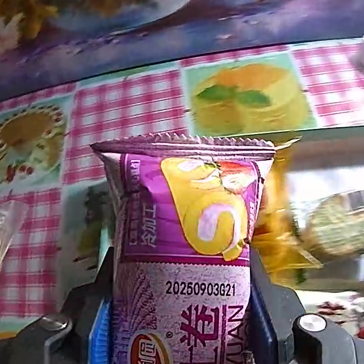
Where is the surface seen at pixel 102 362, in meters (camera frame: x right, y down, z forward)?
(-0.021, 0.047, 0.081)

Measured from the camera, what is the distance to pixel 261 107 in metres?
0.319

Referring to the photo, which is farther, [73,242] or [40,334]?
[73,242]

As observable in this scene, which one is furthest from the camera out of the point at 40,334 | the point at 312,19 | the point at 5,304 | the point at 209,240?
the point at 312,19

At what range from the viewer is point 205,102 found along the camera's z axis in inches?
13.17

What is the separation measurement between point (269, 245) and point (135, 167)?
0.141 meters

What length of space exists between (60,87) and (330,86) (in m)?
0.303

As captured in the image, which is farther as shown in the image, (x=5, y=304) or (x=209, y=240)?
(x=5, y=304)

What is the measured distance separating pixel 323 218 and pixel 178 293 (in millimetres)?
175

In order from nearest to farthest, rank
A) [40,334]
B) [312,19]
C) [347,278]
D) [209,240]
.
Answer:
[40,334], [209,240], [347,278], [312,19]

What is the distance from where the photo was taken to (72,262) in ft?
0.919

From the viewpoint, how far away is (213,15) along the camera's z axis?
332mm

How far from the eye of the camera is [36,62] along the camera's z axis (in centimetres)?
36.5

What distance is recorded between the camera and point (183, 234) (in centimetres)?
9.4

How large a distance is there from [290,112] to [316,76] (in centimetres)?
5.8

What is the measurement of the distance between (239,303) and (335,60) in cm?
32.6

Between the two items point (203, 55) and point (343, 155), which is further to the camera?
point (203, 55)

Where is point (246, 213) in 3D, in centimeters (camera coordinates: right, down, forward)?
(1.9, 0.9, 10.2)

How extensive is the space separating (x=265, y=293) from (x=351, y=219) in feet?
0.519

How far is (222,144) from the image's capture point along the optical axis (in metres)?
0.111

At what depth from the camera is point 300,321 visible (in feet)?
0.261

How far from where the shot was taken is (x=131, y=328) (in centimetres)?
8.8

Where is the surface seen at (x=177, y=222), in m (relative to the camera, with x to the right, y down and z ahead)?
(-0.001, 0.011, 0.095)
